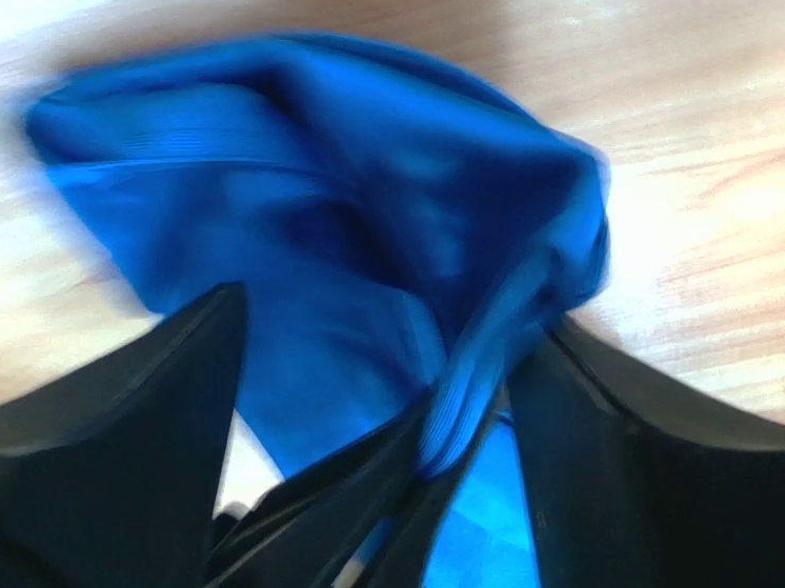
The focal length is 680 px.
I need the distance from the fingertips to the bright blue cloth at pixel x=308, y=166. A rough figure will do. Answer: 4 centimeters
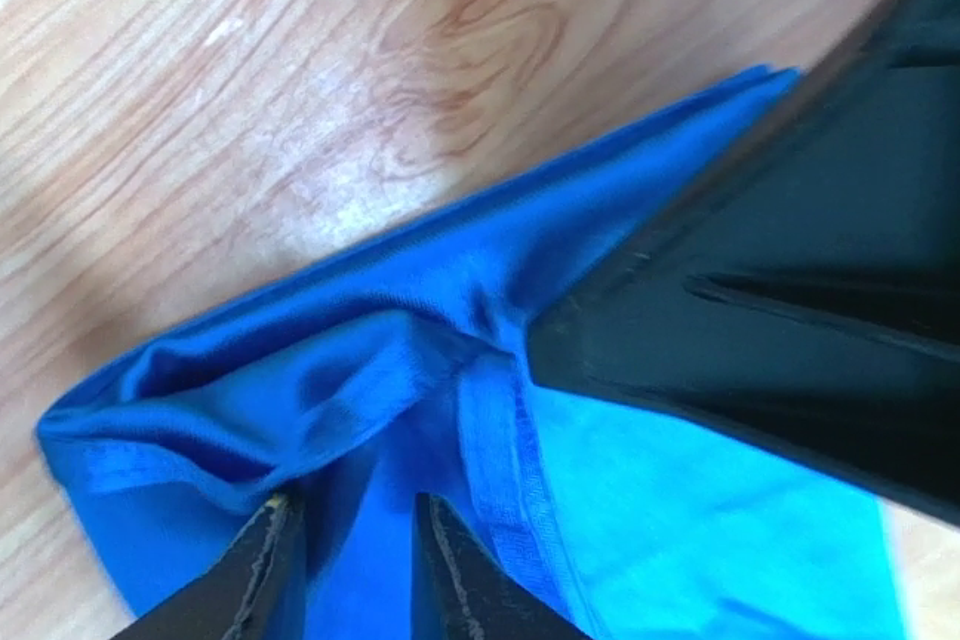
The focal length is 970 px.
I need the distance from the fingertips to the cloth at pixel x=340, y=388. A rough figure will do. Answer: 3 centimeters
